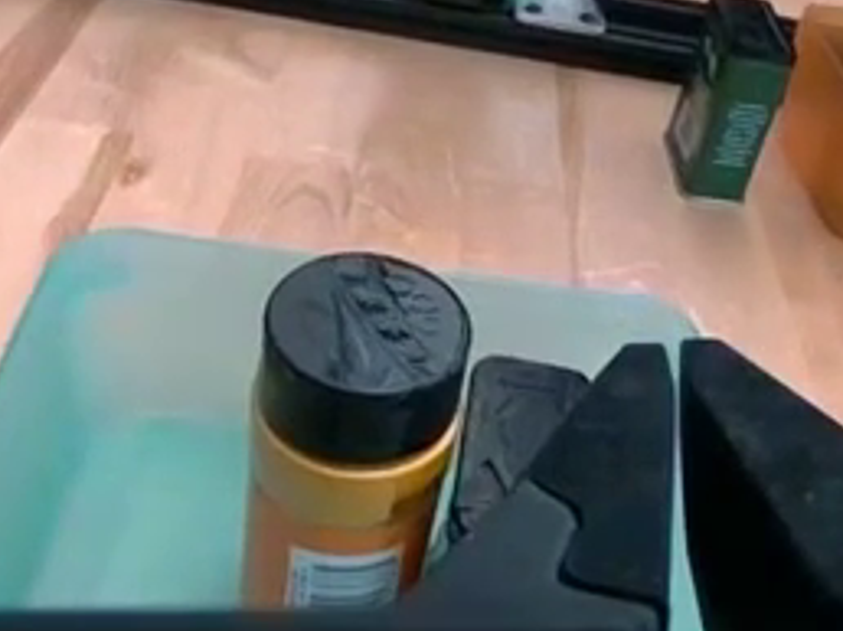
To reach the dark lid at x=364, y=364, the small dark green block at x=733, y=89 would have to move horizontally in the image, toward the left.
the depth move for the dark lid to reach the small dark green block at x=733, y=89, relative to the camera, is farther
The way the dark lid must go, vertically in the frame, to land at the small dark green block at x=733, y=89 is up.
